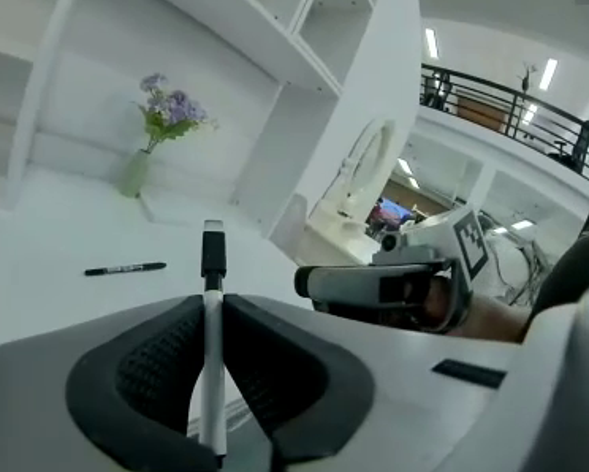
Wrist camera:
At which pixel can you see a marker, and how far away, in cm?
column 135, row 268, 33.7cm
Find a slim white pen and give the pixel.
column 212, row 331
